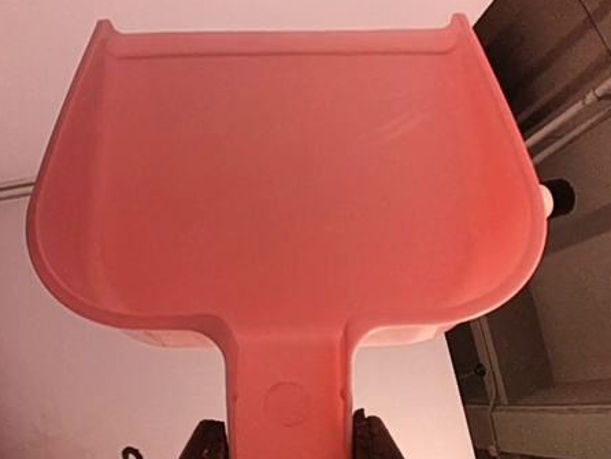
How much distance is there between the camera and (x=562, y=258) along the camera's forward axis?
9.738 ft

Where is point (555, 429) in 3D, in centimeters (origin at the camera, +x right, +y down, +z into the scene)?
(152.3, 122.9, 251.6)

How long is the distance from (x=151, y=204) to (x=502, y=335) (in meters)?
3.452

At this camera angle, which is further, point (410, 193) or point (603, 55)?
point (603, 55)

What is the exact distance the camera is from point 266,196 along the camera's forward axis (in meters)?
0.147

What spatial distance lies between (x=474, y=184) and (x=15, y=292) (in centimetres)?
90.2

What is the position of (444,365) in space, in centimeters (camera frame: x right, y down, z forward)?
(31.0, 30.3, 102.3)

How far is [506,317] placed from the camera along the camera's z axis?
3.239 metres

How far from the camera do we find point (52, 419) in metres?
0.754

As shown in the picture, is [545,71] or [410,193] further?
[545,71]

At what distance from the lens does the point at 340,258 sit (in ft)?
0.460

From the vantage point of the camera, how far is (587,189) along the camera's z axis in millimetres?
2674

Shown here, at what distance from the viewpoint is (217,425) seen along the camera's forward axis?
91mm

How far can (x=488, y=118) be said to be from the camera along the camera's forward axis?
148 millimetres

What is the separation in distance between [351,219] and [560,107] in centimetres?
316.1

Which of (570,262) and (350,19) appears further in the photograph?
(570,262)

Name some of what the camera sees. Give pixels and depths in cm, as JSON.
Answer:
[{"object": "pan", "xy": [281, 213], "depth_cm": 14.5}]

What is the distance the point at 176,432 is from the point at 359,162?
804 mm
